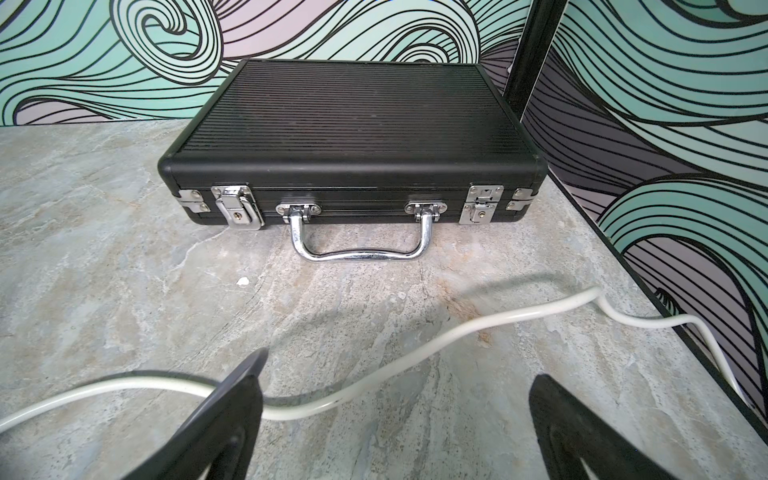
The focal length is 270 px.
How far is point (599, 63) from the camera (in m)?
0.299
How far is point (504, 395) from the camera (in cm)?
17.5
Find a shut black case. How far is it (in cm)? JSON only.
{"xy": [353, 124], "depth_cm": 24.8}
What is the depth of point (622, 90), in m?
0.277
